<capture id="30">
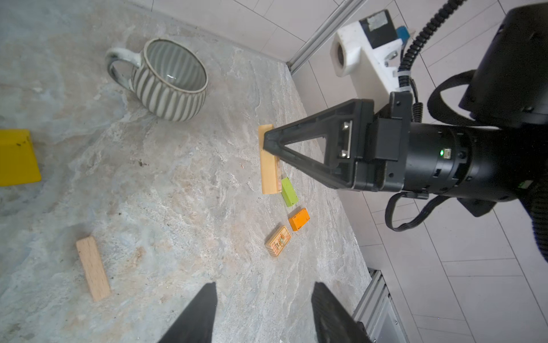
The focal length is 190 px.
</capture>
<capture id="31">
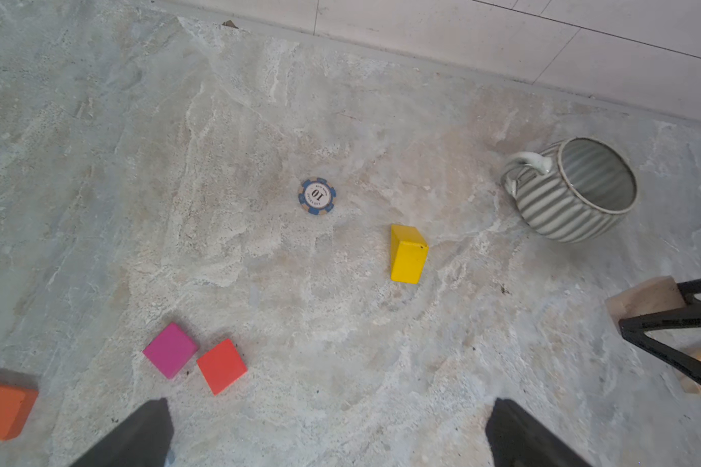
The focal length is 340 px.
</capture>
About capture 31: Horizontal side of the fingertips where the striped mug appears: right
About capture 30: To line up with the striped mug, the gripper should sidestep left.
